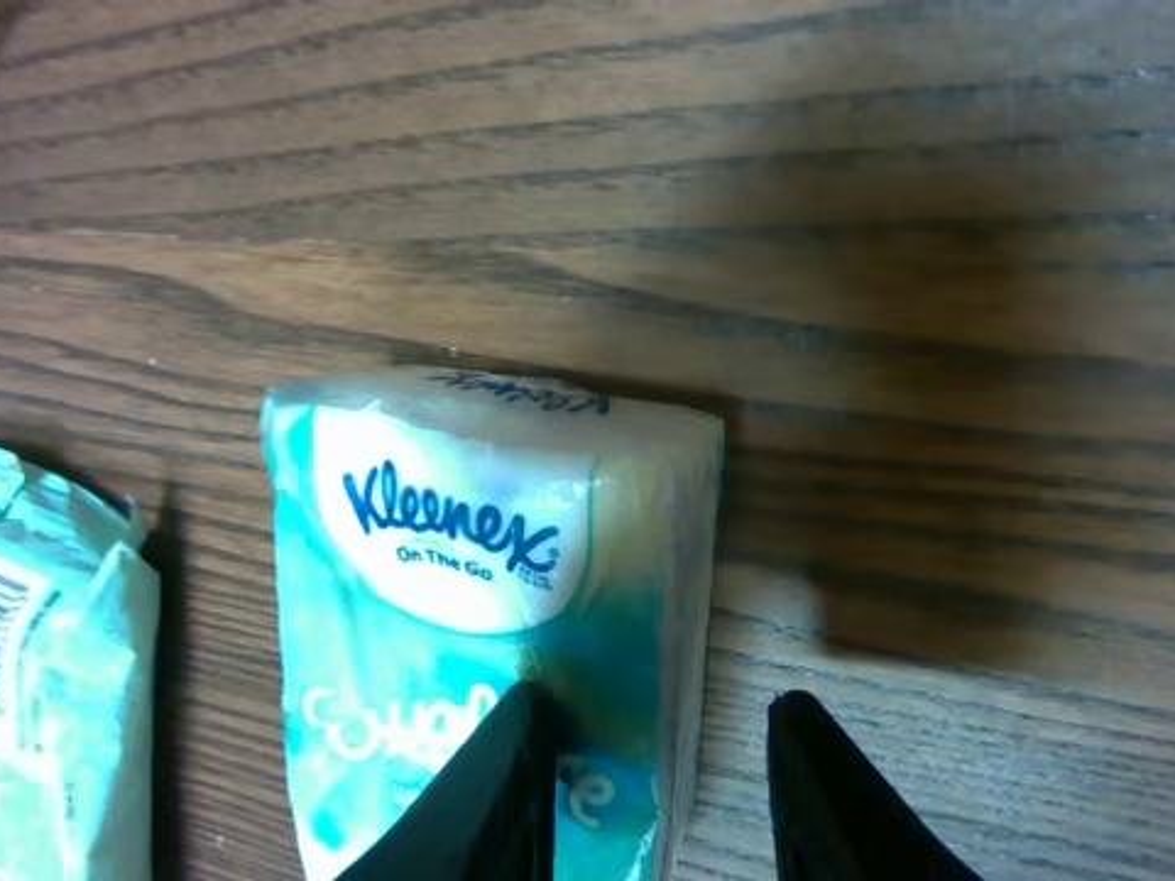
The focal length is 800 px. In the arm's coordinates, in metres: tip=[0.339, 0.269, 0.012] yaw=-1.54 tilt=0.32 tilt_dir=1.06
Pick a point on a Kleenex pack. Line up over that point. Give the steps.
Kleenex pack: pixel (495, 529)
Where the gripper would land: (681, 728)
Error right in the picture ~ -0.018 m
Error up in the picture ~ 0.027 m
Picture right, in the arm's axes = (cos(yaw), sin(yaw)) = (cos(-1.54), sin(-1.54)) = (0.031, -1.000)
Picture up, in the arm's axes = (-sin(yaw), cos(yaw)) = (1.000, 0.031)
Move = error right * picture right + error up * picture up = -0.018 * (0.031, -1.000) + 0.027 * (1.000, 0.031) = (0.026, 0.019) m
Goal = tip + move = (0.339, 0.269) + (0.026, 0.019) = (0.365, 0.288) m
Distance to move = sqrt(0.026**2 + 0.019**2) = 0.032 m
Lined up already (within 0.02 m)? 0.032 >= 0.02, so no
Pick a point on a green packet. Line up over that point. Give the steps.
Green packet: pixel (18, 661)
Where the gripper would land: (681, 728)
Error right in the picture ~ -0.108 m
Error up in the picture ~ -0.009 m, after correcting for the viewing angle (in raw pixels, the point is above the landing spot)
Picture right, in the arm's axes = (cos(yaw), sin(yaw)) = (cos(-1.54), sin(-1.54)) = (0.031, -1.000)
Picture up, in the arm's axes = (-sin(yaw), cos(yaw)) = (1.000, 0.031)
Move = error right * picture right + error up * picture up = -0.108 * (0.031, -1.000) + (-0.009) * (1.000, 0.031) = (-0.012, 0.108) m
Goal = tip + move = (0.339, 0.269) + (-0.012, 0.108) = (0.327, 0.377) m
Distance to move = sqrt((-0.012)**2 + 0.108**2) = 0.109 m
Lined up already (within 0.02 m)? 0.109 >= 0.02, so no
